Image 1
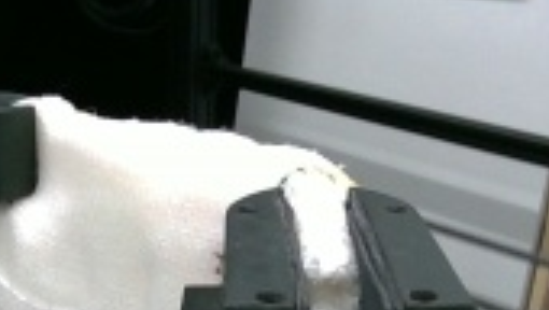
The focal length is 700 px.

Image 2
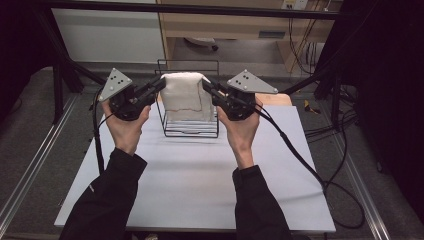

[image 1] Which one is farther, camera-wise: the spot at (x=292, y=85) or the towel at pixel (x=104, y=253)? the spot at (x=292, y=85)
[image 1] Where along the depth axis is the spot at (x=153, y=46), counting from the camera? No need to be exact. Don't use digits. sixty-four inches
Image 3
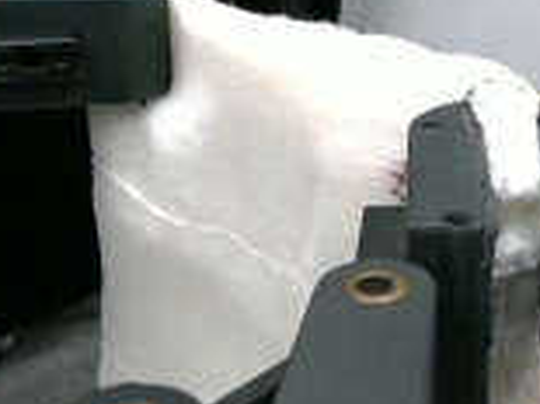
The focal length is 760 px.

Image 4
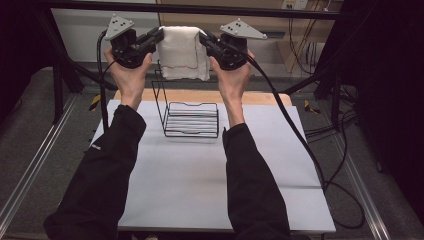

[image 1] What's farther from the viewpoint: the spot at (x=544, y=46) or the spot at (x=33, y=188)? the spot at (x=544, y=46)
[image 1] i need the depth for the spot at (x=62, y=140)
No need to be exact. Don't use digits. seven inches
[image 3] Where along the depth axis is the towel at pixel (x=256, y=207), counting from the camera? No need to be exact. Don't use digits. six inches
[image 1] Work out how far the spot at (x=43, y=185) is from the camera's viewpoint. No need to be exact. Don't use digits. seven inches
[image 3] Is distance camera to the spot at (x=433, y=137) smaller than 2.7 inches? no
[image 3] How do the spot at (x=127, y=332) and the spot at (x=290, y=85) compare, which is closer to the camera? the spot at (x=290, y=85)
